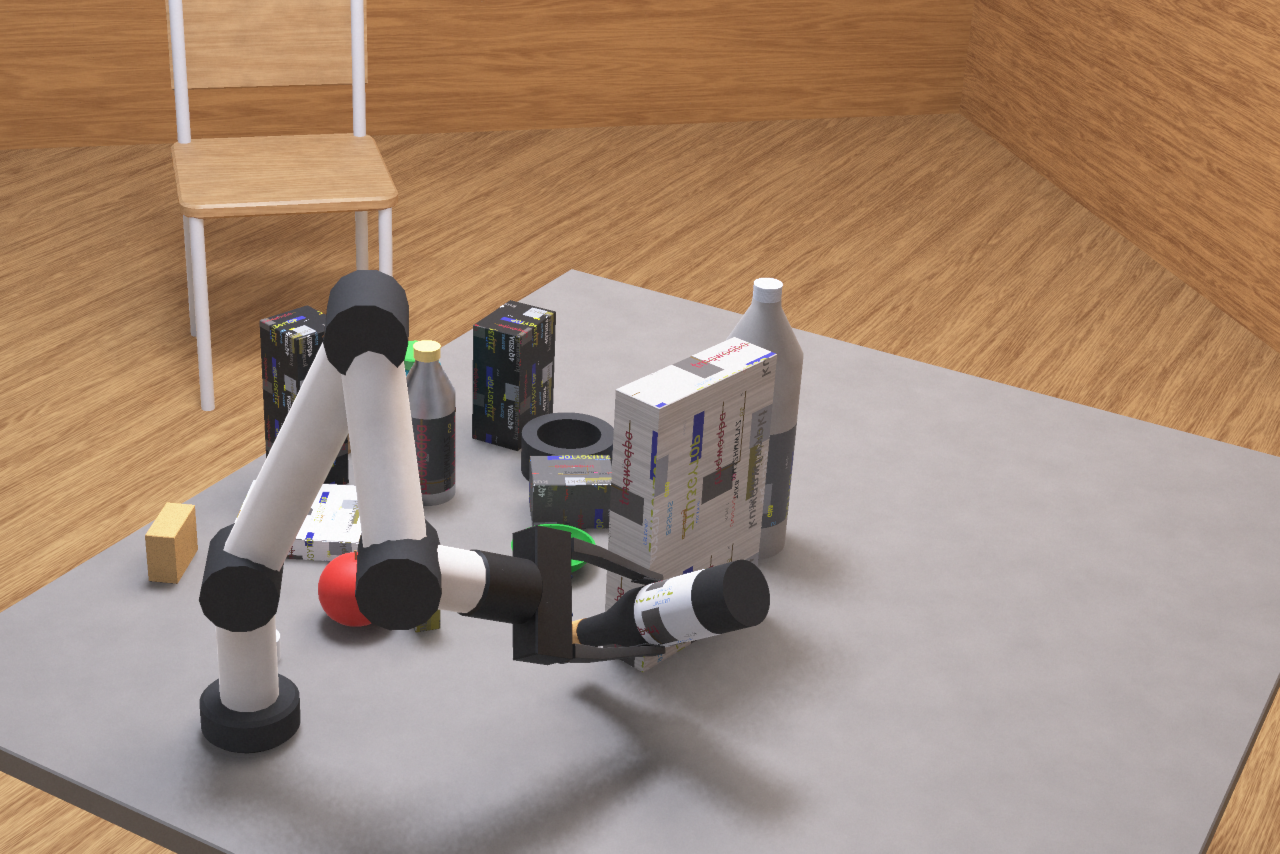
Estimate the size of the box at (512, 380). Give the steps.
Actual span ≈ 17.8 cm
Endpoints: (512, 449), (514, 301)
Span in pixels = √((514 − 512)² + (449 − 301)²) = 148 px
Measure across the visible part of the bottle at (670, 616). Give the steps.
Actual span ≈ 5.8 cm
Endpoints: (662, 581), (677, 643)
Span in pixels = √((677 − 662)² + (643 − 581)²) = 64 px
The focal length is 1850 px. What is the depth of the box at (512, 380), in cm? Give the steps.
Distance = focal length × actual span ÷ span in pixels = 1850 × 17.8 ÷ 148 = 222.5 cm
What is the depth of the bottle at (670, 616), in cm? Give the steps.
Distance = focal length × actual span ÷ span in pixels = 1850 × 5.8 ÷ 64 = 167.7 cm
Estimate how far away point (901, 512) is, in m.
2.15
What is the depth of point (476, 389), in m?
2.22
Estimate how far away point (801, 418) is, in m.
2.35
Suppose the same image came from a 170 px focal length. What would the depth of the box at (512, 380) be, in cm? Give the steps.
Distance = focal length × actual span ÷ span in pixels = 170 × 17.8 ÷ 148 = 20.4 cm
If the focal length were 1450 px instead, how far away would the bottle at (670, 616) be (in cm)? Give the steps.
Distance = focal length × actual span ÷ span in pixels = 1450 × 5.8 ÷ 64 = 131.4 cm
